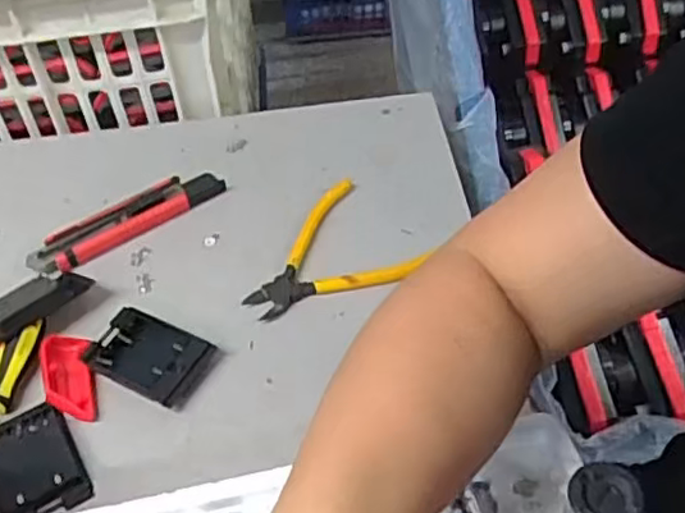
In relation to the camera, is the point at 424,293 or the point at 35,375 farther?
the point at 35,375

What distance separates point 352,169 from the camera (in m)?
0.654

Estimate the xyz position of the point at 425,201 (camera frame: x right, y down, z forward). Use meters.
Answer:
(0.067, -0.045, 0.629)

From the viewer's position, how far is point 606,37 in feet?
3.233

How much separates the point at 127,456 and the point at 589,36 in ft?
2.605

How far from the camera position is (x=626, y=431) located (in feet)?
2.237

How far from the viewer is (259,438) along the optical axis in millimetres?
475

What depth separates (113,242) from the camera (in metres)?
0.599

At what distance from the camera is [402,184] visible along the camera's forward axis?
645 mm

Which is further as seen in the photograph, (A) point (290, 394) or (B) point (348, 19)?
(B) point (348, 19)

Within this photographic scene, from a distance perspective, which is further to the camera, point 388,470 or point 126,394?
point 126,394

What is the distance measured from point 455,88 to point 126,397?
0.422 meters

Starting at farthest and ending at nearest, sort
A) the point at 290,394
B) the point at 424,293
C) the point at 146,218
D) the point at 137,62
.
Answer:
the point at 137,62 > the point at 146,218 > the point at 290,394 > the point at 424,293

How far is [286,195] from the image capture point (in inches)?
25.64

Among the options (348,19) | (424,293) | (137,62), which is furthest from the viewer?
(348,19)

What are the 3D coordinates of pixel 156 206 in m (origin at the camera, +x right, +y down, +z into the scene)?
(-0.154, -0.041, 0.622)

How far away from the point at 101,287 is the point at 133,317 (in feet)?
0.160

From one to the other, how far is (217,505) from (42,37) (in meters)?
0.462

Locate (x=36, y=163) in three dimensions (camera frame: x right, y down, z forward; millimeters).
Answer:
(-289, -88, 701)

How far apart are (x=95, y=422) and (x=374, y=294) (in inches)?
8.33

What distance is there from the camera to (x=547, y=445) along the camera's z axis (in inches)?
16.66

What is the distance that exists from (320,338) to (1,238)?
0.967 feet

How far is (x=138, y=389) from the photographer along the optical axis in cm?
50.1
